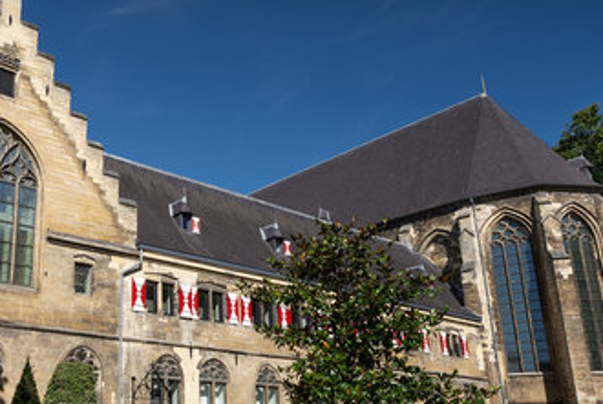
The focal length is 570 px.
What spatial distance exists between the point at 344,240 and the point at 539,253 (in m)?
26.7

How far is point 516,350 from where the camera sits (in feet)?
116

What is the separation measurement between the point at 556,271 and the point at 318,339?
26.9m

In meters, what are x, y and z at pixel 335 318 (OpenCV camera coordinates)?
(0.50, 2.20, 10.92)

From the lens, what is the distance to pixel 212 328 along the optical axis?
71.8 ft

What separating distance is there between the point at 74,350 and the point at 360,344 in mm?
10337

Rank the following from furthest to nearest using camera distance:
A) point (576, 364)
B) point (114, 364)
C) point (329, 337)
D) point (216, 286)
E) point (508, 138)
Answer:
point (508, 138)
point (576, 364)
point (216, 286)
point (114, 364)
point (329, 337)

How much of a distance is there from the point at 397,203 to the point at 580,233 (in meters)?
9.46

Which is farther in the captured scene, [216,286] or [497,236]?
[497,236]

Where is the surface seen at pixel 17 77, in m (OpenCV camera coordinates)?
(-9.45, -4.20, 18.03)

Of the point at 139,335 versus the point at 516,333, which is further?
the point at 516,333

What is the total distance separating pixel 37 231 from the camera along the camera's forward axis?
1719cm

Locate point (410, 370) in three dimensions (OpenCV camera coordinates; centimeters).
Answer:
(182, 313, 1108)

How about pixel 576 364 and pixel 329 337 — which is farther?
pixel 576 364

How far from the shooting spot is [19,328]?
1547 centimetres

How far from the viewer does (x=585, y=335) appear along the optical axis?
34.5 meters

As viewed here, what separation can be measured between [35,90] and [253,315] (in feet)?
38.9

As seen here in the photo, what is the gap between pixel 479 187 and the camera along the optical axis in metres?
37.5

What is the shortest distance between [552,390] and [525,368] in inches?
63.4

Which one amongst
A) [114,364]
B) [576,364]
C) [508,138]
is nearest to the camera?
[114,364]

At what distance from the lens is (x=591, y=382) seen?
3348 centimetres

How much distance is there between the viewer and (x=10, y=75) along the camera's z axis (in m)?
17.9

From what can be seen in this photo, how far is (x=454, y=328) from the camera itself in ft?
112
